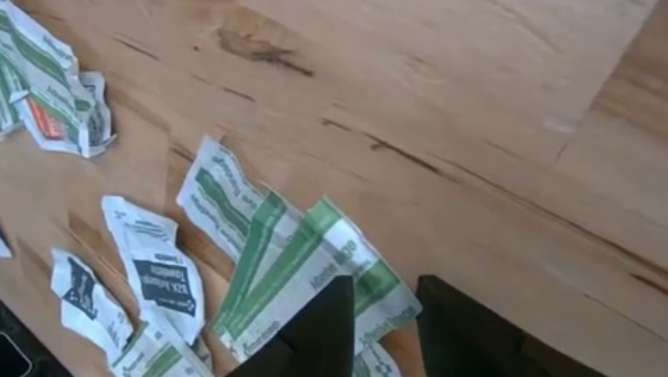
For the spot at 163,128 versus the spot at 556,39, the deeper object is the spot at 163,128.
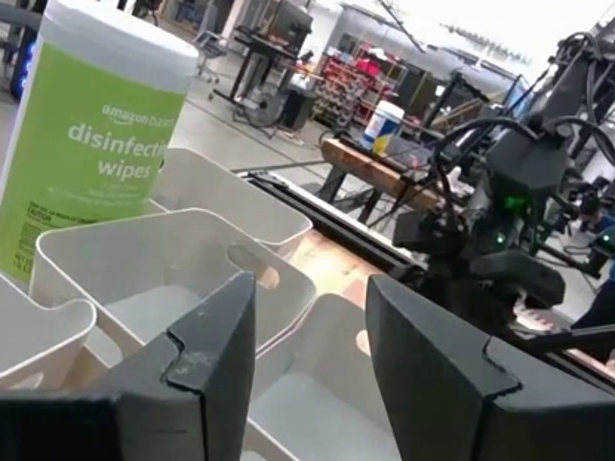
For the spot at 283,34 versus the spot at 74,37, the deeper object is the spot at 283,34.
